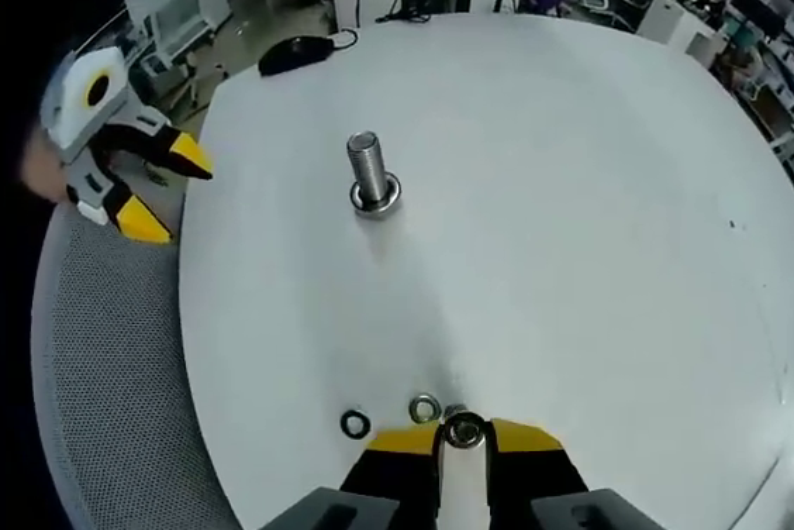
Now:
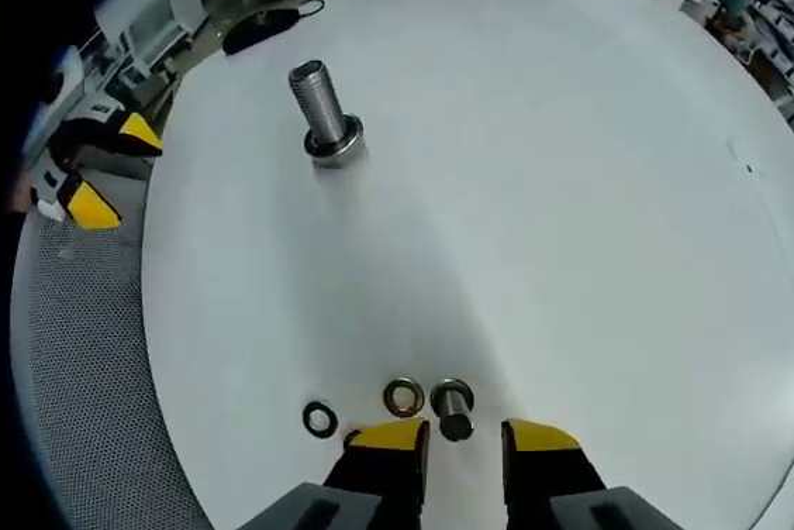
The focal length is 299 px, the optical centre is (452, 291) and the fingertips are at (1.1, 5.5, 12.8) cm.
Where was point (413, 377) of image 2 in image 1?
[432, 395]
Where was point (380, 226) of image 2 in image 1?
[412, 274]
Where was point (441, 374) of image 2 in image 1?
[454, 394]
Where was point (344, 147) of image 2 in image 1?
[385, 205]
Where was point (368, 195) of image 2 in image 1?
[402, 245]
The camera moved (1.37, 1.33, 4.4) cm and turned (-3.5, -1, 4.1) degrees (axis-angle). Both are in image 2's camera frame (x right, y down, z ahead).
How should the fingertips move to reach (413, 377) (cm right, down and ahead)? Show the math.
In image 1: (432, 395)
Lens distortion: small
Without the rotation = (432, 395) rotated by (3.5, 1, -4.1) degrees = (444, 376)
Disparity in x = 444 - 413 = 31 px
Pixels from centre = 444 - 452 = -8 px
Depth = (focal length * move right - pixels from centre * move ahead) / disparity = (299 * 1.37 - (-8) * 4.4) / 31 = (409.63 - (-35.2)) / 31 = 444.83 / 31 = 14.3 cm
Right of the camera ≈ -1.9 cm
Down from the camera ≈ 4.3 cm
From the fingertips = (right, down, depth) - fingertips = (-1.9, 4.3, 14.3) - (1.1, 5.5, 12.8) = (-3.0, -1.2, 1.5) cm
Between the fingers? no
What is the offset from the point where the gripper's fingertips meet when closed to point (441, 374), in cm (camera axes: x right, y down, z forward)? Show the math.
In image 1: (454, 394)
Lens distortion: small
Without the rotation = (454, 394) rotated by (3.5, 1, -4.1) degrees = (466, 373)
Disparity in x = 466 - 441 = 25 px
Pixels from centre = 466 - 452 = 14 px
Depth = (focal length * move right - pixels from centre * move ahead) / disparity = (299 * 1.37 - 14 * 4.4) / 25 = (409.63 - 61.6) / 25 = 348.03 / 25 = 13.9 cm
Right of the camera = (x - centre x) * depth / focal length = (441 - 452) * 13.9 / 299 = -0.5 cm
Down from the camera = (y - centre y) * depth / focal length = (374 - 291) * 13.9 / 299 = 3.9 cm
From the fingertips = (right, down, depth) - fingertips = (-0.5, 3.9, 13.9) - (1.1, 5.5, 12.8) = (-1.6, -1.6, 1.1) cm
Between the fingers? maybe
